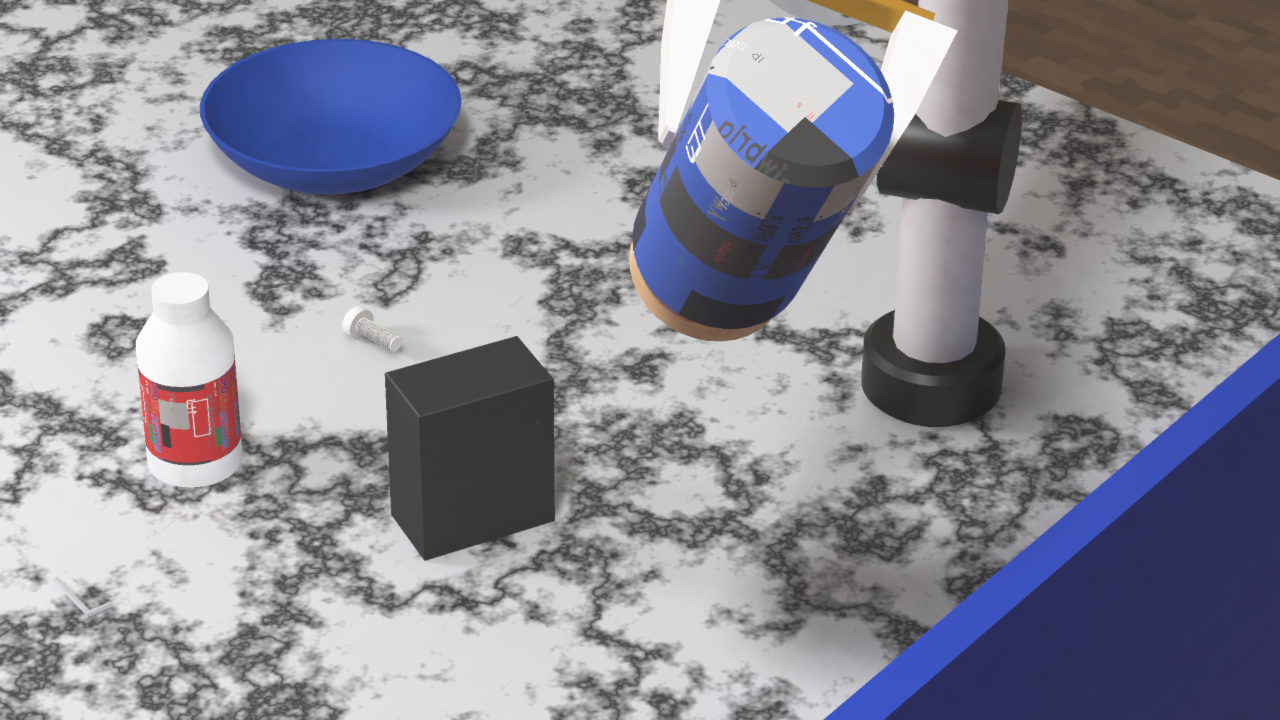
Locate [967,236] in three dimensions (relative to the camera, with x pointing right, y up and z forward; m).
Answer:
(0.178, 0.067, 1.705)

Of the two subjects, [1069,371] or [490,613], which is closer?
[490,613]

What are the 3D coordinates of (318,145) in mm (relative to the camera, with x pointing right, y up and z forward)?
(-204, 136, 1993)

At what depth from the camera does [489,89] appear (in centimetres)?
206.1

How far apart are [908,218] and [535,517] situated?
0.26 meters

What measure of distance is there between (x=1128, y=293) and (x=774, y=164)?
0.74 meters

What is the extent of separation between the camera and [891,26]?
1310 millimetres

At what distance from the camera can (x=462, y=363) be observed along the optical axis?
1.64 meters

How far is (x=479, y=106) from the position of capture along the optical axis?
80.43 inches

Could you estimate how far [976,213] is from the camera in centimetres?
170.0

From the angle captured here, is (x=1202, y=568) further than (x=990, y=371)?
No

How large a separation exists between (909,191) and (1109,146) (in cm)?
36.0

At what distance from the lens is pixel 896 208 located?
1.95 m

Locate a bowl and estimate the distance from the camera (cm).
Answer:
(331, 113), 202.0 cm

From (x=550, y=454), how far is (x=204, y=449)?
0.19 meters

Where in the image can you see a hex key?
(79, 602)

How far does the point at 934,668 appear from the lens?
1.39 metres

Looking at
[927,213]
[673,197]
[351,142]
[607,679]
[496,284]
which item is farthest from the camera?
[351,142]

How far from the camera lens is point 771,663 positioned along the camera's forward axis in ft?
5.22
